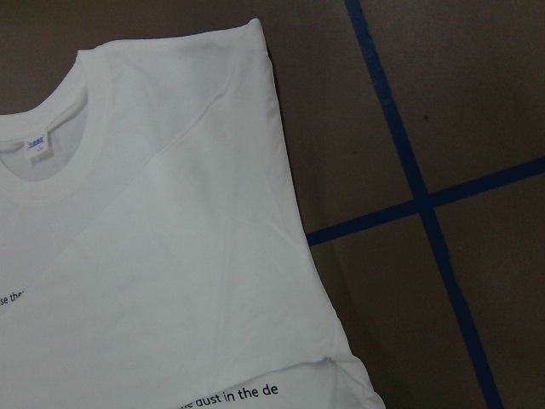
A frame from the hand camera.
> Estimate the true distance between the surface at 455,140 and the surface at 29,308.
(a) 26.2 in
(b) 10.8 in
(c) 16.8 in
c
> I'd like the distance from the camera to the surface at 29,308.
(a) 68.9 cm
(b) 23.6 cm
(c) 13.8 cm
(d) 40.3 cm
d
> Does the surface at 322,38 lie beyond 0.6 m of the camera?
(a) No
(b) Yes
a
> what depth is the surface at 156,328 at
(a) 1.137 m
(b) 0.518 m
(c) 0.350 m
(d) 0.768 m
c
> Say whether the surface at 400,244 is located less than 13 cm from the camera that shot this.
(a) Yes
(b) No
b
